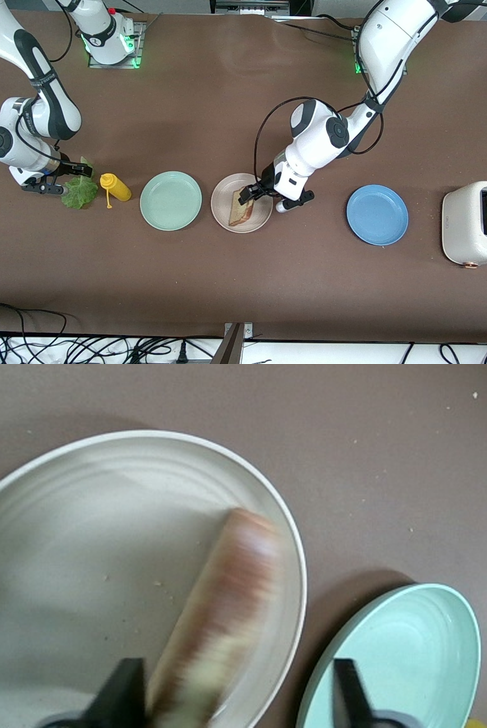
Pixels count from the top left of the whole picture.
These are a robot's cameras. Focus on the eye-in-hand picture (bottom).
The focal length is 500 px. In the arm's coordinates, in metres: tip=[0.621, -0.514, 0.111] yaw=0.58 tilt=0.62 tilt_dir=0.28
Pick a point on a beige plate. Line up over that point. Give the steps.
Beige plate: pixel (47, 566)
Spot straight below the gripper: (228, 673)
Gap right in the picture ≈ -0.037 m
Gap up in the picture ≈ 0.013 m
Picture right, in the arm's axes = (cos(yaw), sin(yaw)) = (cos(0.58), sin(0.58)) = (0.836, 0.548)
Picture up, in the arm's axes = (-sin(yaw), cos(yaw)) = (-0.548, 0.836)
Move = gap right * picture right + gap up * picture up = -0.037 * (0.836, 0.548) + 0.013 * (-0.548, 0.836) = (-0.038, -0.009) m
Target = tip + move = (0.621, -0.514) + (-0.038, -0.009) = (0.583, -0.523) m
Distance to move = sqrt((-0.038)^2 + (-0.009)^2) = 0.039 m
Already lined up (within 0.02 m)? 0.039 >= 0.02, so no
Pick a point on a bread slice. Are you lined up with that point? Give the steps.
Bread slice: pixel (220, 618)
Spot straight below the gripper: (228, 673)
Gap right in the picture ≈ 0.003 m
Gap up in the picture ≈ 0.015 m
Picture right, in the arm's axes = (cos(yaw), sin(yaw)) = (cos(0.58), sin(0.58)) = (0.836, 0.548)
Picture up, in the arm's axes = (-sin(yaw), cos(yaw)) = (-0.548, 0.836)
Move = gap right * picture right + gap up * picture up = 0.003 * (0.836, 0.548) + 0.015 * (-0.548, 0.836) = (-0.006, 0.014) m
Target = tip + move = (0.621, -0.514) + (-0.006, 0.014) = (0.615, -0.500) m
Distance to move = sqrt((-0.006)^2 + 0.014^2) = 0.015 m
Lined up (within 0.02 m)? 0.015 < 0.02, so yes
